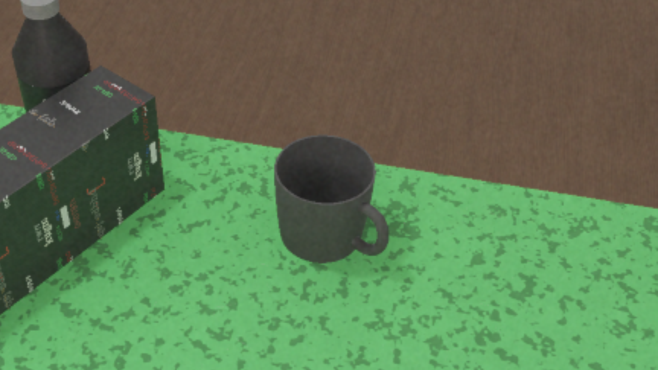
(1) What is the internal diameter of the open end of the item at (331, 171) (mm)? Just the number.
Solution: 79
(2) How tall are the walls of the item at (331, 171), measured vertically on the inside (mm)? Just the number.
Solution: 75
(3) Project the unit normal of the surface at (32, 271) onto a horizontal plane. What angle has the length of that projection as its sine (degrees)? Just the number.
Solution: 90
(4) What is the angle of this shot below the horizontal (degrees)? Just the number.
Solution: 44
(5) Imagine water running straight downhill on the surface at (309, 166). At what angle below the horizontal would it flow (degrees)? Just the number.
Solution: 86
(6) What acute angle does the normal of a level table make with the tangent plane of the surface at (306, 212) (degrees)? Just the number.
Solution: 2
